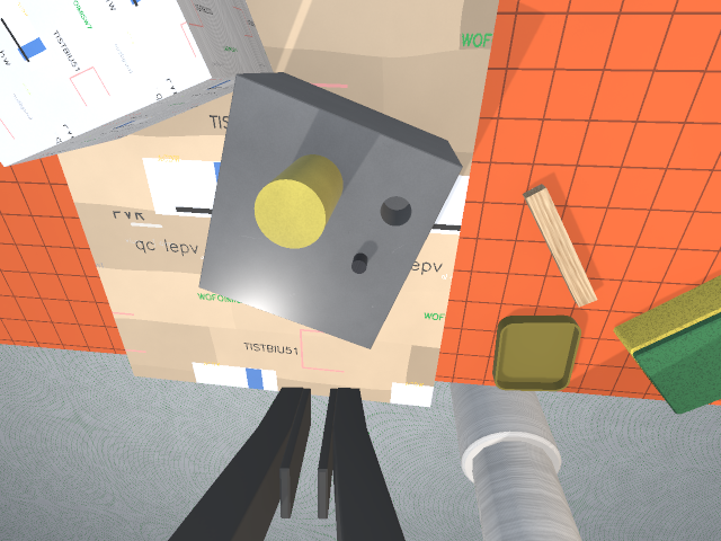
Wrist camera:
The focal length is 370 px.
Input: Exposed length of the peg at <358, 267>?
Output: About 0.3 in.
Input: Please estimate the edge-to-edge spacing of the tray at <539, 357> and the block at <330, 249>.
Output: About 3.9 in.
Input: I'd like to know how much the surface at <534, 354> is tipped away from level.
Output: About 0 degrees.
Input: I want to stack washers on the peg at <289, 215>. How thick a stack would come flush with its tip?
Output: About 1.8 in.
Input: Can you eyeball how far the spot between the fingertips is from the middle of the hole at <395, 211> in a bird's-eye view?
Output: About 1.7 in.
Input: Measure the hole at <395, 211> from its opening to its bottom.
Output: About 1.0 in.
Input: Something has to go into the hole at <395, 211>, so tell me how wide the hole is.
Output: About 0.6 in.
